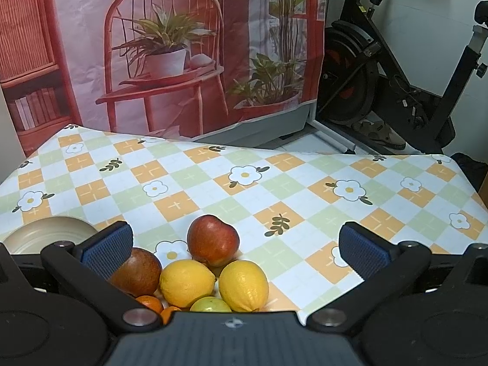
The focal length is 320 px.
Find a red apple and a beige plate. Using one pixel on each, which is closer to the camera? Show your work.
Red apple: at (213, 239), depth ≈ 36.9 cm
Beige plate: at (44, 231), depth ≈ 41.5 cm
Compare the depths: 36.9 < 41.5
Answer: red apple
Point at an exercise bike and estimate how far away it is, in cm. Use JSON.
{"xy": [362, 77], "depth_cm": 131.9}
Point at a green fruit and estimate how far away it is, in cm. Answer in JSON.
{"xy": [208, 303], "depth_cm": 30.1}
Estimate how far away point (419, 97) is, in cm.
102.3
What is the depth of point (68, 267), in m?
0.073
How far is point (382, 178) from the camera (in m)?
0.531
